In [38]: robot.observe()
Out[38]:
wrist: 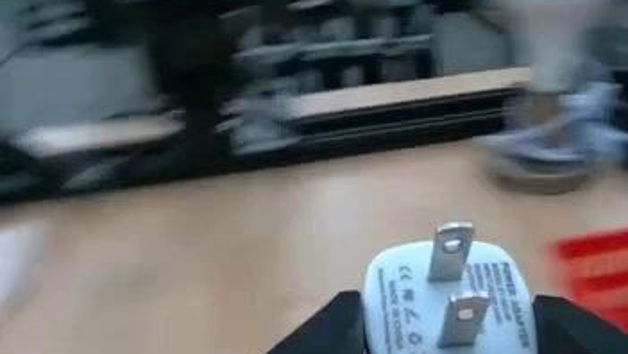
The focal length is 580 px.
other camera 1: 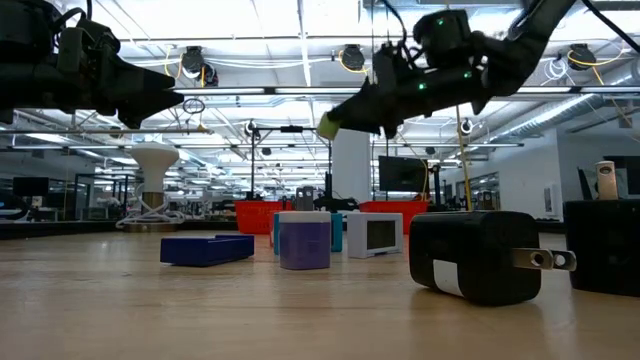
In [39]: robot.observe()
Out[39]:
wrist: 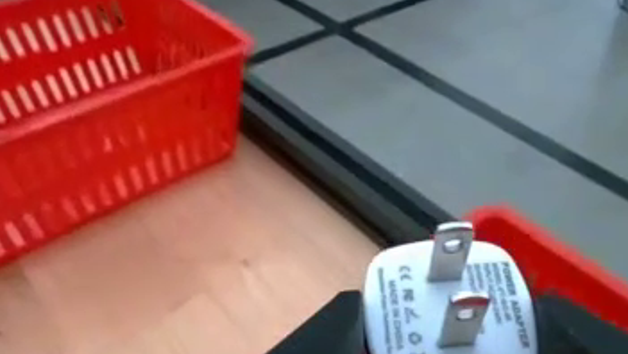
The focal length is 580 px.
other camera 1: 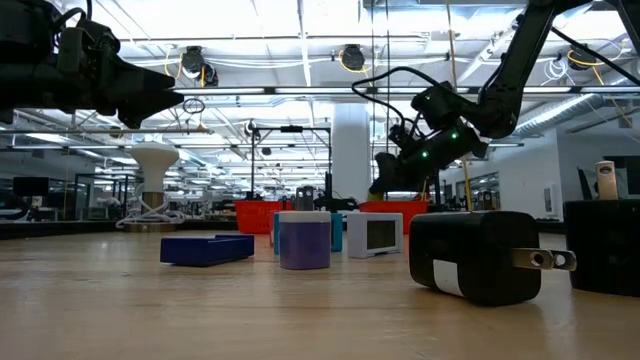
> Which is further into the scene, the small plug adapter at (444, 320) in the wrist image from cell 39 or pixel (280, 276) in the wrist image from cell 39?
Pixel (280, 276) in the wrist image from cell 39 is farther.
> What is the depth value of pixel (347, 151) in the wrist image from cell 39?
251mm.
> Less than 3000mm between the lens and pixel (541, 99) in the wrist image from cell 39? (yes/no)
yes
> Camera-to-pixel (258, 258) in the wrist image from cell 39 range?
The camera is 232mm from pixel (258, 258) in the wrist image from cell 39.
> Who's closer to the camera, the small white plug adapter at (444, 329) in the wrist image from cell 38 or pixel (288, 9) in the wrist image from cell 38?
the small white plug adapter at (444, 329) in the wrist image from cell 38
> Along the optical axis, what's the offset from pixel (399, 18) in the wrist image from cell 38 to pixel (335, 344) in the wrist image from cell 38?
Roughly -2098mm.
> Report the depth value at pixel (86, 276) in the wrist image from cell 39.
I'd say 231mm.
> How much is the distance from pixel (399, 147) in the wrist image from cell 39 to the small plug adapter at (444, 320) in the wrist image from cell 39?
That's roughly 1682mm.
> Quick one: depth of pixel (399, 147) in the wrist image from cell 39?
Somewhere near 1751mm.
